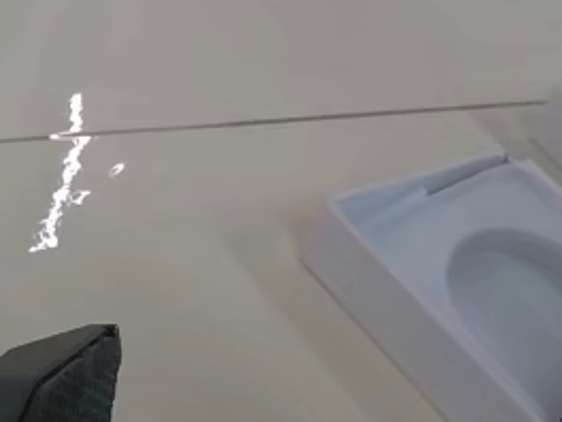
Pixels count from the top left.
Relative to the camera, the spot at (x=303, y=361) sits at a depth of 21 centimetres.
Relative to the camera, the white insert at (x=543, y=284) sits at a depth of 27 centimetres.
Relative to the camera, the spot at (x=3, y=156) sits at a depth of 23 centimetres.
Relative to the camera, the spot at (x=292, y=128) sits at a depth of 30 centimetres.
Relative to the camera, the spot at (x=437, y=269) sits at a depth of 25 centimetres.
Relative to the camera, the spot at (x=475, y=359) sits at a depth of 21 centimetres.
